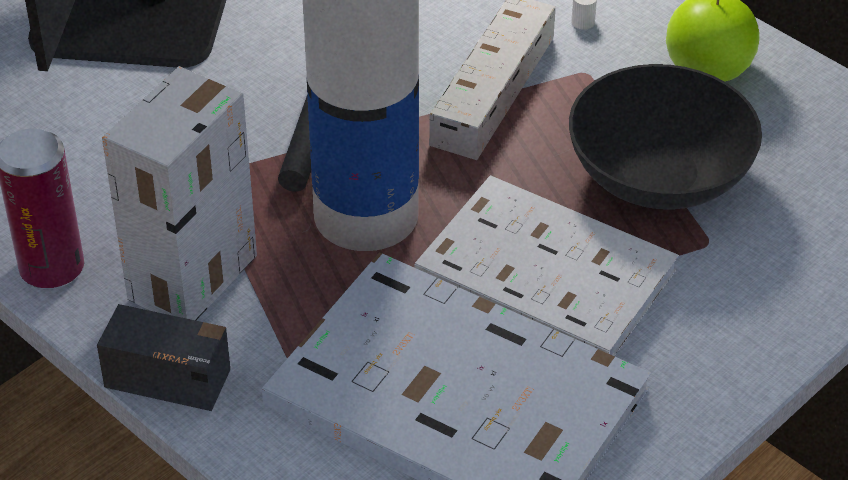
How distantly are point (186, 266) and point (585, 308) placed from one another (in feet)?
1.031

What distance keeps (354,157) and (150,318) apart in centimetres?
20.3

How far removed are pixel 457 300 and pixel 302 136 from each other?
22.6 centimetres

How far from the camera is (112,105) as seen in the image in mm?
1691

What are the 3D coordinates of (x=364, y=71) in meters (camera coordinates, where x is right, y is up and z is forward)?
(-0.045, 0.127, 1.426)

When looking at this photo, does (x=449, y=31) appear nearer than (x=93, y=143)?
No

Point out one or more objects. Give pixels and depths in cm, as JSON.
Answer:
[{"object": "book", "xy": [453, 383], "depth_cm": 144.1}]

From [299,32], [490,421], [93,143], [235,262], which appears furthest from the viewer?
[299,32]

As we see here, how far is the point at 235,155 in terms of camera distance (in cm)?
146.1

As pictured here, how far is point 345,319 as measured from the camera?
58.52 inches

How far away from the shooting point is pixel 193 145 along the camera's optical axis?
1398 mm

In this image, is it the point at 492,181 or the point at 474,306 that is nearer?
the point at 474,306

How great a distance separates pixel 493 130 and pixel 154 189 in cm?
37.0

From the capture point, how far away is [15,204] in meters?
1.465

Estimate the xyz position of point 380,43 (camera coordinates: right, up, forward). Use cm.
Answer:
(-3.2, 14.6, 141.0)

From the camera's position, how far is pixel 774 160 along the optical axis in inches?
64.76

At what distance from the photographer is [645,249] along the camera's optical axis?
1.544 meters

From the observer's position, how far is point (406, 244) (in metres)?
1.571
